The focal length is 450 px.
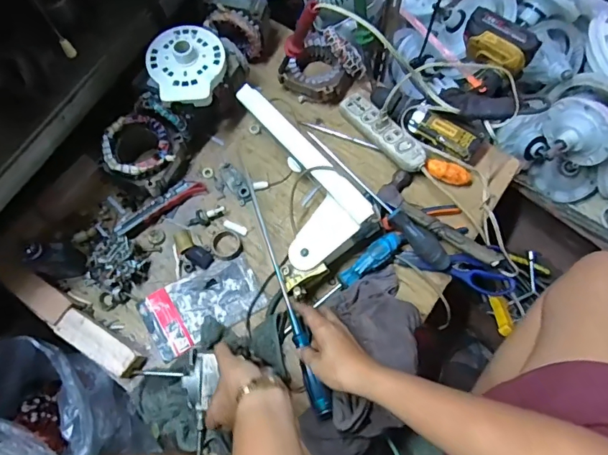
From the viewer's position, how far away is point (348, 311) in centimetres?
64.3

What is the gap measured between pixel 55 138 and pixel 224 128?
0.265m

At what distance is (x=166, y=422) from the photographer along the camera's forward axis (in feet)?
2.047

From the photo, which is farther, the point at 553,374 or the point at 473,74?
the point at 473,74

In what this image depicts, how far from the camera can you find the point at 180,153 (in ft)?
2.394

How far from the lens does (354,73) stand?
2.498 ft

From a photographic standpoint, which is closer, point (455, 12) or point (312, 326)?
point (312, 326)

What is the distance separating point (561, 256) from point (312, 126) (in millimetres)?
567

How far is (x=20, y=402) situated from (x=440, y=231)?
773 mm

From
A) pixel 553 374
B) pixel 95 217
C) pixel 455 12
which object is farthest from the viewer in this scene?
pixel 455 12

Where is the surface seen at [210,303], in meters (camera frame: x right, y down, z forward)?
(-0.140, 0.114, 0.677)

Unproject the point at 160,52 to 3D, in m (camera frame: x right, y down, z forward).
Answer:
(-0.216, -0.264, 0.682)

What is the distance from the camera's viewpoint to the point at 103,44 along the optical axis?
756mm

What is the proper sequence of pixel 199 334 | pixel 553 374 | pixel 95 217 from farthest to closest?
pixel 95 217
pixel 199 334
pixel 553 374

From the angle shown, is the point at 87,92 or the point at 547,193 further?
the point at 547,193

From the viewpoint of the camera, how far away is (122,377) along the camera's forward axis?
626 mm

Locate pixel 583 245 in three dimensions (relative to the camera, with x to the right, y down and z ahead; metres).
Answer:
(0.531, 0.034, 0.862)

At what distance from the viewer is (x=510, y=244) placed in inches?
38.00

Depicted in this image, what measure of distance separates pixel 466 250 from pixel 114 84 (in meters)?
0.634

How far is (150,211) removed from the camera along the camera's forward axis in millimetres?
713

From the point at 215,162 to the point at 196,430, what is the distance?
414mm

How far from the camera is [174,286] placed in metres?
0.685

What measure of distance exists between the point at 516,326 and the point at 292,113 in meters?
0.509
